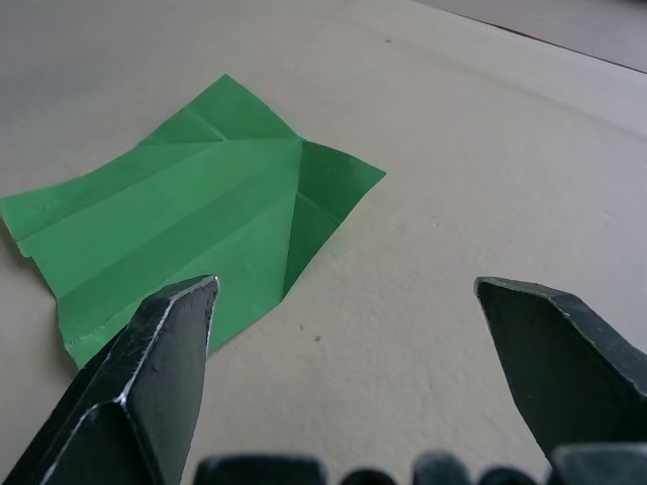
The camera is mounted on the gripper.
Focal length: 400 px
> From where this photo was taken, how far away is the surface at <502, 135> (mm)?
197 millimeters.
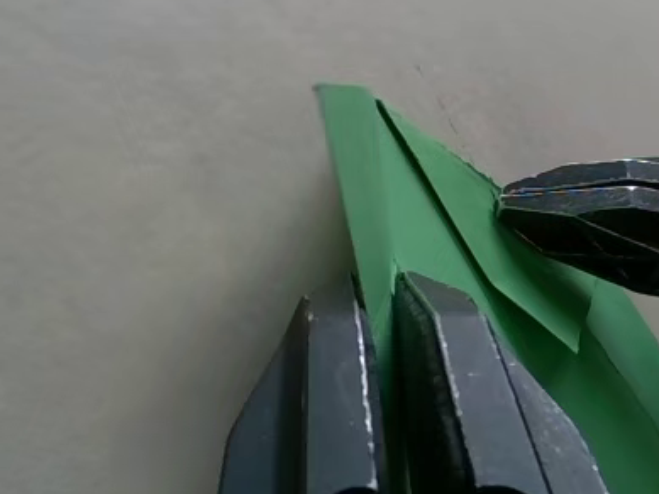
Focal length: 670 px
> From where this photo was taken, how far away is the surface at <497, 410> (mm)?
66 millimeters.
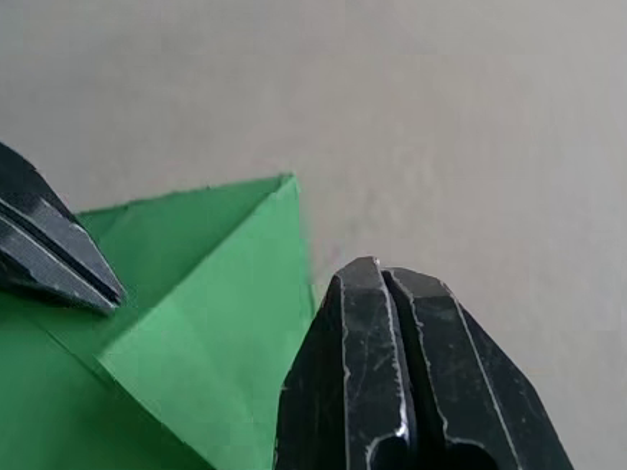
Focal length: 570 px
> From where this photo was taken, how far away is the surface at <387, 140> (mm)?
167 millimeters.
